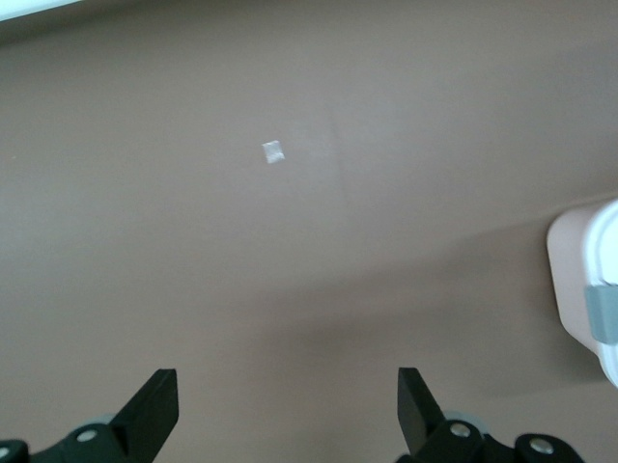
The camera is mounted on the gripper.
Query: Guess how far the point at x=366, y=411 is from the lens.
Result: The point at x=366, y=411 appears at a camera distance of 0.589 m.
Query: How far is the point at x=220, y=103 from where the picture was taken?
Result: The distance from the camera to the point at x=220, y=103 is 0.555 m.
Query: Distance of the point at x=215, y=310 from the lens?
Result: The z-distance from the camera to the point at x=215, y=310 is 0.591 m.
Query: Tell me how far into the scene the point at x=54, y=348 sits, measured from the camera.
Result: Measured from the camera, the point at x=54, y=348 is 0.621 m away.
Query: Find the distance between the point at x=366, y=411 and the point at x=220, y=103.
Result: The vector from the point at x=366, y=411 to the point at x=220, y=103 has a length of 0.525 m.
Query: Check whether the distance from the camera to the point at x=547, y=398 exceeds 0.76 m. Yes or no?
Result: no
Query: Camera distance of the point at x=31, y=120?
Result: The depth of the point at x=31, y=120 is 0.581 m.
Query: Give me the depth of the point at x=181, y=233.
Result: The point at x=181, y=233 sits 0.582 m from the camera.
